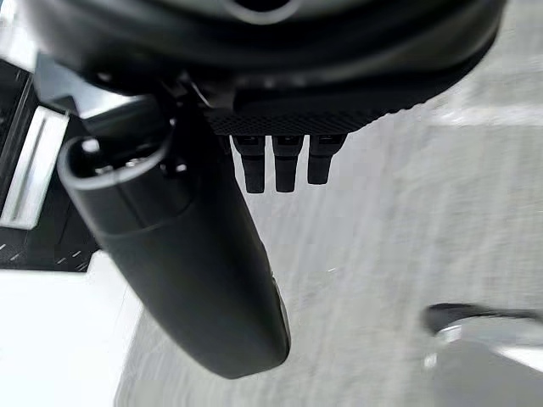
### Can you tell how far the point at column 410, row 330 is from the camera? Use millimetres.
528 millimetres

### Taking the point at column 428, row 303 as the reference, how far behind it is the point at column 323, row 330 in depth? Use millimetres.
121 millimetres

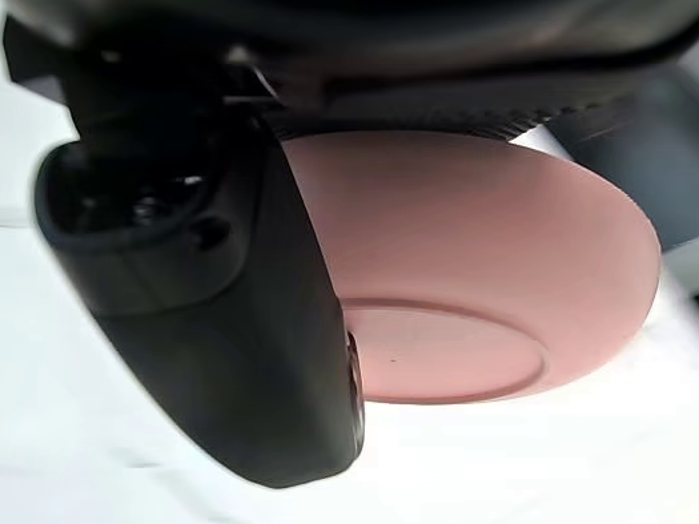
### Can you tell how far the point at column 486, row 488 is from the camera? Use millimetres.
494 millimetres

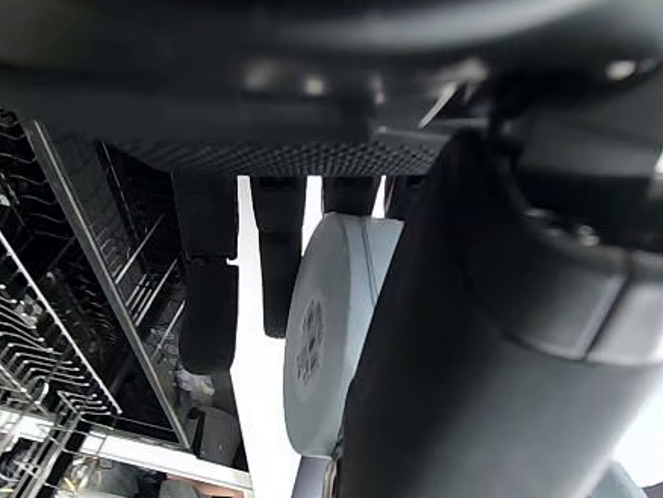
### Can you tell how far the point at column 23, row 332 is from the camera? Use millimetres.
477 millimetres

